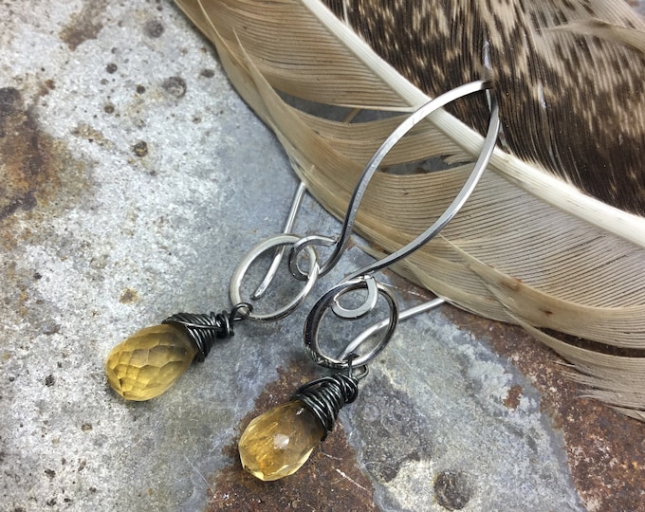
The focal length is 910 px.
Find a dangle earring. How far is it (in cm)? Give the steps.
Location: (340, 388)
Opposite edges: (264, 479), (480, 81)
Size in the image = √((480 - 264)² + (479 - 81)²) = 453 px
True size ≈ 4.3 cm
Depth = focal length · true size / size in the image = 910 · 4.3 / 453 = 8.6 cm
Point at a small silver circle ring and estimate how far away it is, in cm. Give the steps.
Location: (323, 310)
Opposite edges: (309, 354), (389, 290)
Size in the image = √((389 - 309)² + (354 - 290)²) = 102 px
True size ≈ 1.0 cm
Depth = focal length · true size / size in the image = 910 · 1.0 / 102 = 8.9 cm
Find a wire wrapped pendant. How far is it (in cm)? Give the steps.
Location: (166, 351)
Opposite edges: (109, 383), (249, 305)
Size in the image = √((249 - 109)² + (383 - 305)²) = 160 px
True size ≈ 1.5 cm
Depth = focal length · true size / size in the image = 910 · 1.5 / 160 = 8.5 cm
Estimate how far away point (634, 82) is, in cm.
8.6
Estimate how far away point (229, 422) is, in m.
0.09
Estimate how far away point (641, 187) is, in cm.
8.7
